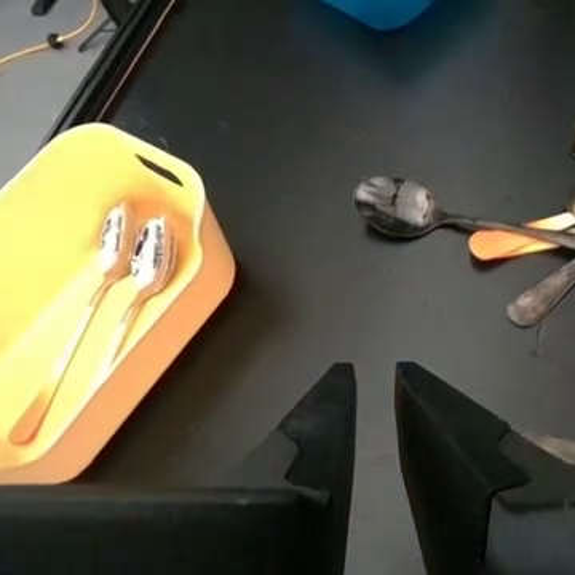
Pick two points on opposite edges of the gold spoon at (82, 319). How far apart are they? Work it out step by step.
Physical span: about 16.2 cm
Opposite edges: (28, 441), (132, 209)
Span in pixels = sqrt((132 - 28)^2 + (441 - 209)^2) = 254 px
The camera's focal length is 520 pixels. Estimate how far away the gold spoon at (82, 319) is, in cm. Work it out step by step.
Distance = focal length * physical span / span in pixels = 520 * 16.2 / 254 = 33.2 cm
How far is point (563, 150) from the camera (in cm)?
31.2
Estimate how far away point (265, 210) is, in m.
0.35
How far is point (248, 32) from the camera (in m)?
0.46
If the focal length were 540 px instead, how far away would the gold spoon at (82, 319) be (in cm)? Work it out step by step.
Distance = focal length * physical span / span in pixels = 540 * 16.2 / 254 = 34.4 cm
